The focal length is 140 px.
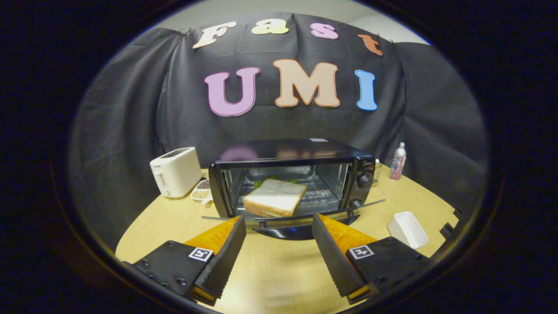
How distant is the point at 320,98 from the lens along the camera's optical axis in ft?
2.21

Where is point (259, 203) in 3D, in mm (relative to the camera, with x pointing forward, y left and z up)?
(264, 44, -91)

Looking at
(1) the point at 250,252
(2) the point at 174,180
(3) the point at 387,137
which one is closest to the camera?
(1) the point at 250,252

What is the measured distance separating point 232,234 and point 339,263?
0.280 ft

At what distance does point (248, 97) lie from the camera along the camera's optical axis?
64.9 centimetres

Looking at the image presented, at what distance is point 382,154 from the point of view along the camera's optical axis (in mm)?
826

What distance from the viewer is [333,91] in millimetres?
663

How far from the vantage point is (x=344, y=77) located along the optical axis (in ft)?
2.08

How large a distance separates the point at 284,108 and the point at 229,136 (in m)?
0.34

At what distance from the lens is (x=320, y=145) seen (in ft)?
1.16

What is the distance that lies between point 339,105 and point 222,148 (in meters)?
0.71

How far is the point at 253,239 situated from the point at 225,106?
0.70 meters

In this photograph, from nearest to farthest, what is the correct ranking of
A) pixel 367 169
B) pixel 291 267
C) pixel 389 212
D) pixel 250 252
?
pixel 291 267
pixel 250 252
pixel 367 169
pixel 389 212

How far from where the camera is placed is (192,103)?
623 millimetres

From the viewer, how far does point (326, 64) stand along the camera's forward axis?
1.959ft

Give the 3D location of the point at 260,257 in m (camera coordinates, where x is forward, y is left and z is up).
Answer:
(0.223, 0.044, -0.219)

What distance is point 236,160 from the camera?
0.24 metres

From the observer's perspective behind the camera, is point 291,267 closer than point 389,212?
Yes

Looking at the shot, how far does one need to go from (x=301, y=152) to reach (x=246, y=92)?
567 millimetres

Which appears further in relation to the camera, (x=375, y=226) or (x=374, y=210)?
(x=374, y=210)

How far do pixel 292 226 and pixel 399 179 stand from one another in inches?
23.36

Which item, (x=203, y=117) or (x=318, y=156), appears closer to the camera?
(x=318, y=156)

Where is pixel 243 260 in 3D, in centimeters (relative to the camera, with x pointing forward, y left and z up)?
(21.3, 7.7, -22.3)
